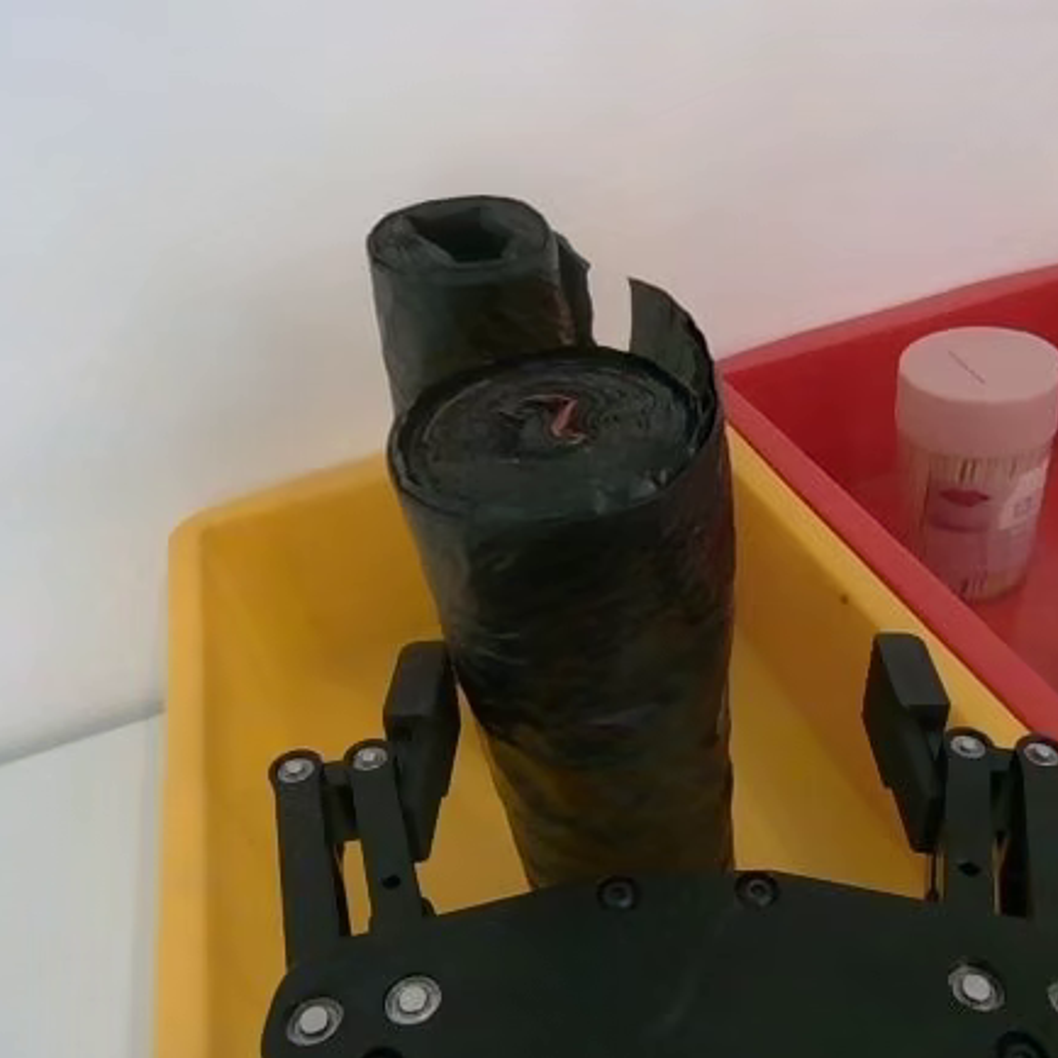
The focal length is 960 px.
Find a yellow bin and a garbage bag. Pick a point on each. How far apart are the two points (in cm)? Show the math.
Yellow bin: at (225, 808), depth ≈ 23.5 cm
Garbage bag: at (566, 635), depth ≈ 13.2 cm
Difference across the image ≈ 10.3 cm
Depth difference = 23.5 − 13.2 = 10.3 cm
Total distance = √(difference across the image² + depth difference²) = √(10.3² + 10.3²) = 14.6 cm
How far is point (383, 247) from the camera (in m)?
0.216
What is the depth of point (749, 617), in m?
0.326
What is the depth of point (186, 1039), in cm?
17.7
